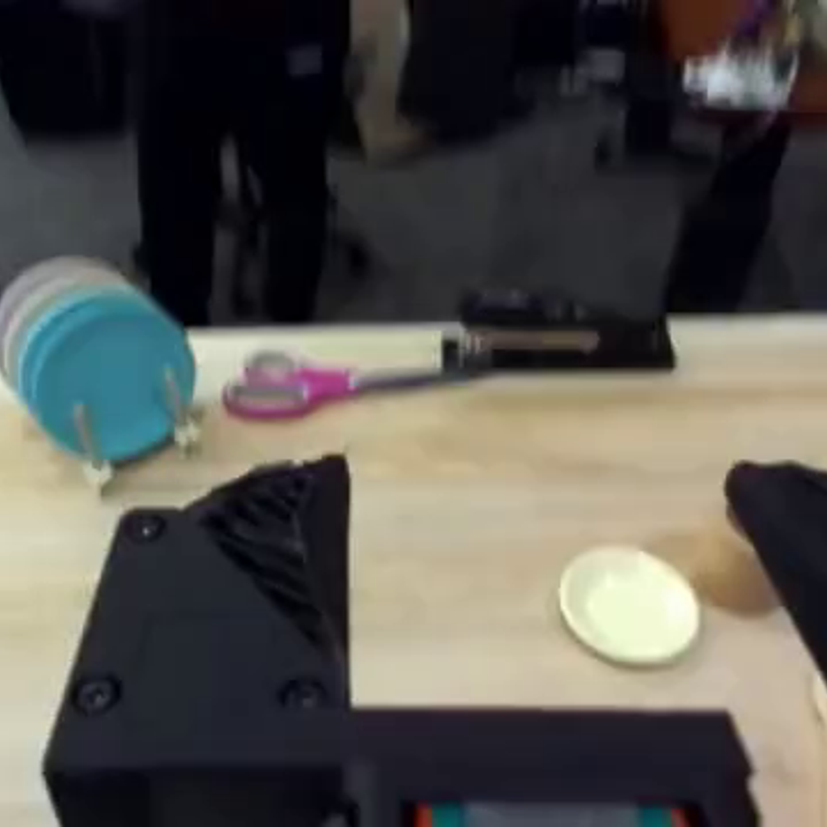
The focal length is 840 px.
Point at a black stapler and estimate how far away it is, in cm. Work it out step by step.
Position in the image: (534, 331)
Opposite edges: (462, 329), (667, 329)
Apparent size = 667 - 462 = 205 px
True size: about 16.1 cm
Depth = focal length * true size / apparent size = 840 * 16.1 / 205 = 66.0 cm
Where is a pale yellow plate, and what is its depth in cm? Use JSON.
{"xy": [625, 598], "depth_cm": 50.4}
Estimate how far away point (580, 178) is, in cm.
281.6
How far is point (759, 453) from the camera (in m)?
0.59
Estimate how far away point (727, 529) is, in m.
0.47
